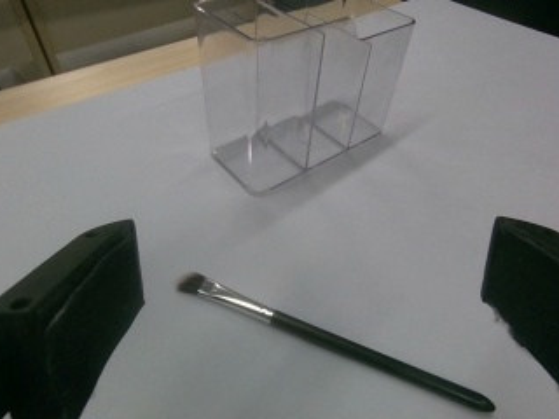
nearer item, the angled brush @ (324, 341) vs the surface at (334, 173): The angled brush @ (324, 341).
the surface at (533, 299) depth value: 79 mm.
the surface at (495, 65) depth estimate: 391 mm.
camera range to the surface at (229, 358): 172 mm.
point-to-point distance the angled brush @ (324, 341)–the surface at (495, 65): 362 mm.
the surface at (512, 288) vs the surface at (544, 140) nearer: The surface at (512, 288).
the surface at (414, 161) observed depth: 277 mm.
